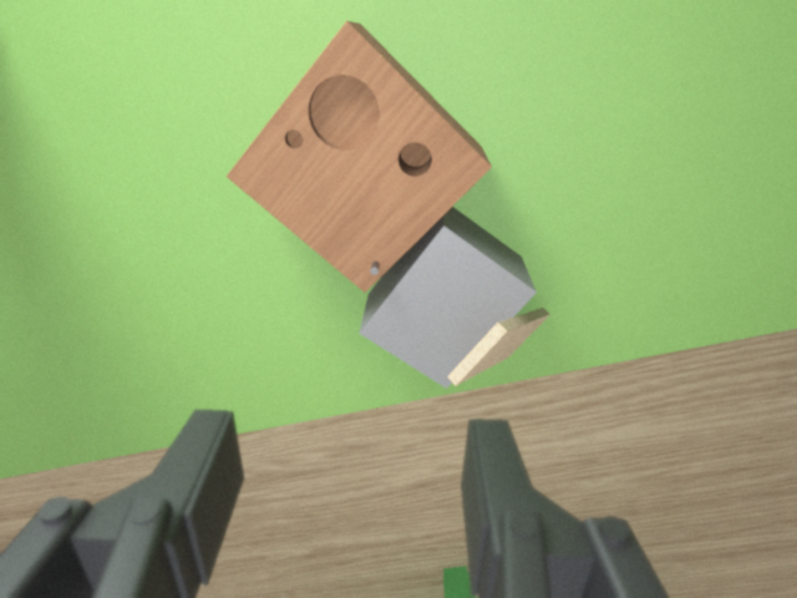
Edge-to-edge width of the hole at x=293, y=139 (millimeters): 13 millimeters
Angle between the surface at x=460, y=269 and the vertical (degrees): 90°
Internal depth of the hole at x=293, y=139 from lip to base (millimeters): 8 millimeters
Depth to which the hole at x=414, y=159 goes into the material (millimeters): 32 millimeters
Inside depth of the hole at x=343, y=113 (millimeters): 9 millimeters
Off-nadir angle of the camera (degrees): 26°
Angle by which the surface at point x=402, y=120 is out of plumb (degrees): 90°
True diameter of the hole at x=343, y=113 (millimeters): 47 millimeters
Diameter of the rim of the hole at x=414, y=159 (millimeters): 23 millimeters
